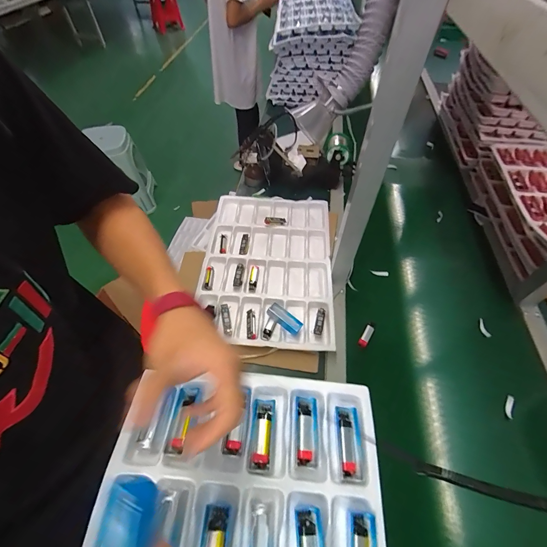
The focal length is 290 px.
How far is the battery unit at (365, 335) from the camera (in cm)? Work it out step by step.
Edge pixels: (372, 323), (360, 347)
True size ≈ 5.8 cm
Apparent size = √((372 − 360)² + (347 − 323)²) = 27 px
Depth = focal length × true size / apparent size = 290 × 5.8 / 27 = 62.3 cm
